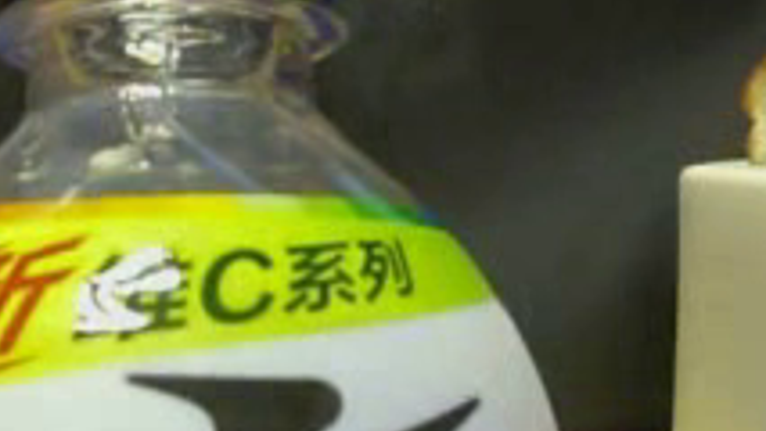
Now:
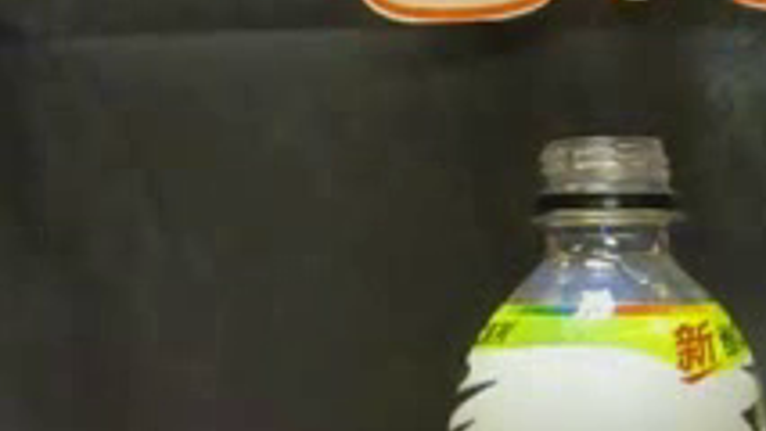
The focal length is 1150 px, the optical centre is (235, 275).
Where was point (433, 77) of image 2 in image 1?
out of view
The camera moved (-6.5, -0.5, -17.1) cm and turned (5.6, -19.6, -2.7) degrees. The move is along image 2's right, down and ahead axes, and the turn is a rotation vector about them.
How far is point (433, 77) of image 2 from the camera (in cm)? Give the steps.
Same point in image 1: out of view, so can't triangulate
Depth by eye ≈ 70.1 cm
